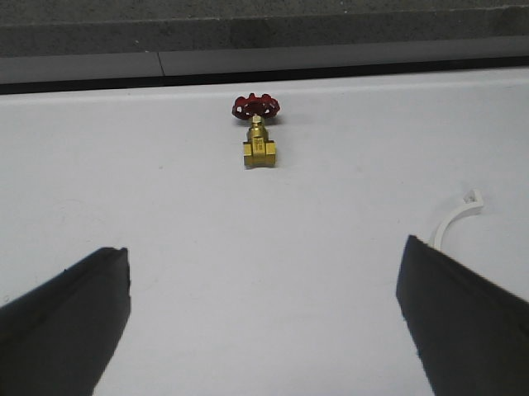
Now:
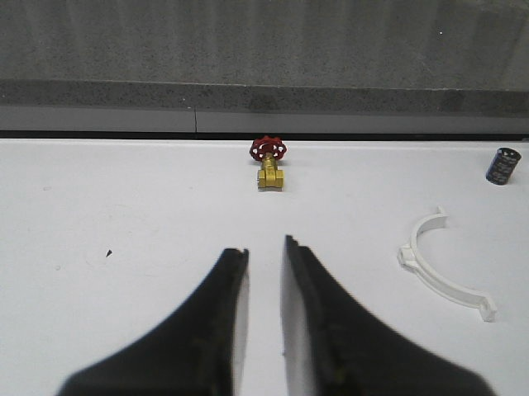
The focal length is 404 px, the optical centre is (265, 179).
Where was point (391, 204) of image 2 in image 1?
[413, 180]
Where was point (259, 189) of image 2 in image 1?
[246, 166]
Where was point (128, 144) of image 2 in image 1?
[79, 99]
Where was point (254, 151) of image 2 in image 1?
[239, 109]
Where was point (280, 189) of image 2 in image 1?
[272, 165]
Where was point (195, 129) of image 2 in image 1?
[162, 72]
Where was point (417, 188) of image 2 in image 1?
[449, 152]
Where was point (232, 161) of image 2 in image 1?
[212, 119]
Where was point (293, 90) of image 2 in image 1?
[288, 21]
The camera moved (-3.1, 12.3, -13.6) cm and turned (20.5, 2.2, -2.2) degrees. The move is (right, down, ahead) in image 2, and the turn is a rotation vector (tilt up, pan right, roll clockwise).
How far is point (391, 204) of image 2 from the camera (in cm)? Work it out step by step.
Match in image 1: (413, 180)
Lens distortion: small
Corrected for the turn = (413, 180) rotated by (-20.5, -2.2, 2.2) degrees = (402, 336)
Parallax in y = 336 − 204 = 132 px
Pixels from centre = 336 − 179 = 157 px
Depth = (focal length × move down − pixels from centre × move ahead) / parallax = (404 × 12.3 − 157 × (-13.6)) / 132 = (4969.2 − (-2135.2)) / 132 = 7104.4 / 132 = 53.8 cm
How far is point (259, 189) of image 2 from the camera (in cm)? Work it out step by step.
Match in image 1: (246, 166)
Lens distortion: small
Corrected for the turn = (246, 166) rotated by (-20.5, -2.2, 2.2) degrees = (226, 314)
Parallax in y = 314 − 189 = 125 px
Pixels from centre = 314 − 179 = 135 px
Depth = (focal length × move down − pixels from centre × move ahead) / parallax = (404 × 12.3 − 135 × (-13.6)) / 125 = (4969.2 − (-1836)) / 125 = 6805.2 / 125 = 54.4 cm
